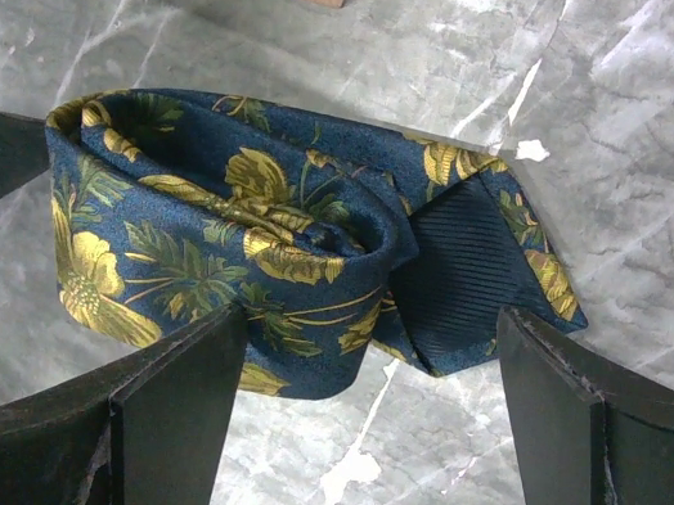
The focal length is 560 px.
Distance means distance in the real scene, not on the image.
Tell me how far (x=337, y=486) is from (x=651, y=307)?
0.424 ft

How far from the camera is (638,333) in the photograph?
0.466 ft

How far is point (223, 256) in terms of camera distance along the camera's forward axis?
0.14 metres

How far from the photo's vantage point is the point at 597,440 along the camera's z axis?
74 mm

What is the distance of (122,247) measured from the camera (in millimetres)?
146

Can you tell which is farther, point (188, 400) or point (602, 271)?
point (602, 271)

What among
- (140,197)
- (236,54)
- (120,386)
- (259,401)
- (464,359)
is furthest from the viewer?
(259,401)

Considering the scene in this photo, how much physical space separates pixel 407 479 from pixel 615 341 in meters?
0.09

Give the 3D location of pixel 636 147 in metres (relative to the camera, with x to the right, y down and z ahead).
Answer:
(0.075, -0.027, 0.133)

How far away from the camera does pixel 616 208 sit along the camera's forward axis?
0.14 m

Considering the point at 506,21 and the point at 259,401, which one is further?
the point at 259,401

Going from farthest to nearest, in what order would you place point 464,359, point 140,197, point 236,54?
point 236,54 → point 464,359 → point 140,197

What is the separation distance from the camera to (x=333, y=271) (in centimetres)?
13.1

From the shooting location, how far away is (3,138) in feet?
0.67

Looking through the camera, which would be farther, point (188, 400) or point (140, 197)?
point (140, 197)

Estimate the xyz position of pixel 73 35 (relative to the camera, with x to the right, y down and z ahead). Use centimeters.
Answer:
(-10.0, -8.4, 22.3)

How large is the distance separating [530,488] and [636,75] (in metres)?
0.10

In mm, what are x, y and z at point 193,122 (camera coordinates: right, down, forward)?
(-42, -38, 169)

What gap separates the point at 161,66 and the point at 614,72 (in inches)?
5.96

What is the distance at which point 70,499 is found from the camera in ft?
0.24

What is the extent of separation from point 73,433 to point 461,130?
4.74 inches

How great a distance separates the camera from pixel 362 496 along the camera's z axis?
0.667 ft

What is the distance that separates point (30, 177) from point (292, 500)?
0.511 ft
